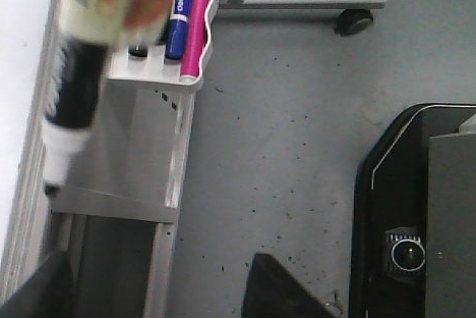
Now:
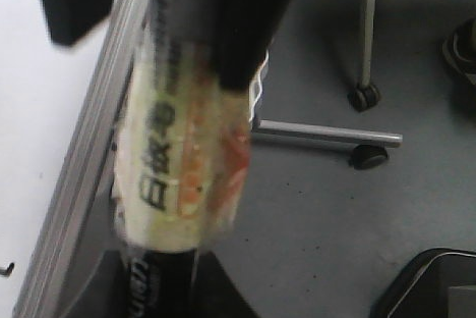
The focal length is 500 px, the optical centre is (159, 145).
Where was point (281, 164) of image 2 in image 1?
[267, 39]
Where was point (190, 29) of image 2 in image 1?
moved
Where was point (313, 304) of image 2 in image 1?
[304, 169]
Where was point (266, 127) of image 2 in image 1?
[252, 2]
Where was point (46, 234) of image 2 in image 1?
[39, 99]
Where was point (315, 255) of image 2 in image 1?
[304, 124]
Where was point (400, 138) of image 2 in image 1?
out of view
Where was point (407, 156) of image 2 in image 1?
[392, 17]
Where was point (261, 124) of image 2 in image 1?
out of view
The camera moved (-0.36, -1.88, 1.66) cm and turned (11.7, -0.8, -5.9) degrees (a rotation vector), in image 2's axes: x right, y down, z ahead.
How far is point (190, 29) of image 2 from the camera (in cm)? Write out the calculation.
Same point in image 1: it moved, so can't triangulate
Estimated depth ~ 7.6 cm
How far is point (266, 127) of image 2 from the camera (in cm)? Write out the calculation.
Same point in image 1: (252, 2)
Lens distortion: small
With the camera's turn undone = (252, 2) rotated by (-11.7, 0.8, 5.9) degrees = (265, 118)
Shift in y = 118 - 127 = -9 px, too small to triangulate
Estimated depth ~ 105.9 cm
